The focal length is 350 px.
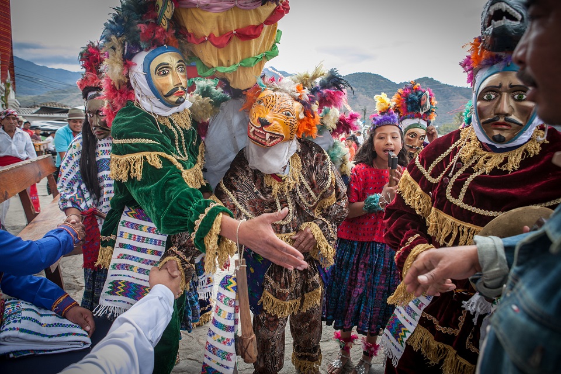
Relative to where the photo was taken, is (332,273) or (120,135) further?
(332,273)

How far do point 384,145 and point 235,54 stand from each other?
173 cm

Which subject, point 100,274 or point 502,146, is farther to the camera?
point 100,274

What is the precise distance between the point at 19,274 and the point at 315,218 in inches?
73.5

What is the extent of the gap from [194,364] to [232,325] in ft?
4.57

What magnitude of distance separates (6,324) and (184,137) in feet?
4.93

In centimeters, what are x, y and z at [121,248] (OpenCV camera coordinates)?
(-113, 44, 248)

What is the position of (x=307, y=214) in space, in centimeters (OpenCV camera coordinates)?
(20, 21, 264)

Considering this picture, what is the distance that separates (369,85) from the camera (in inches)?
736

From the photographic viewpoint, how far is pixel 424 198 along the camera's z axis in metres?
2.11

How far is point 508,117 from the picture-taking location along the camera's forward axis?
71.0 inches

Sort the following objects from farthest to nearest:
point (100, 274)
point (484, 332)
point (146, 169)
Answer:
point (100, 274), point (146, 169), point (484, 332)

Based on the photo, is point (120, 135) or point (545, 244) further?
point (120, 135)

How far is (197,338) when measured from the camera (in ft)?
12.1

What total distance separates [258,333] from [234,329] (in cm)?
30

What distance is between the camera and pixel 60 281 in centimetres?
338

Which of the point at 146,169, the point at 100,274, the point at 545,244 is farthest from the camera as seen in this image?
the point at 100,274

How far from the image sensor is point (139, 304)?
1574 mm

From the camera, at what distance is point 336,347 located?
3592 millimetres

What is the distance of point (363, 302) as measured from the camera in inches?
126

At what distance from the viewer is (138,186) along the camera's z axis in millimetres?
2184

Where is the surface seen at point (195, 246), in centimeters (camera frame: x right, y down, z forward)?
(-50, 35, 206)

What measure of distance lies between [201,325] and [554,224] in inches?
149
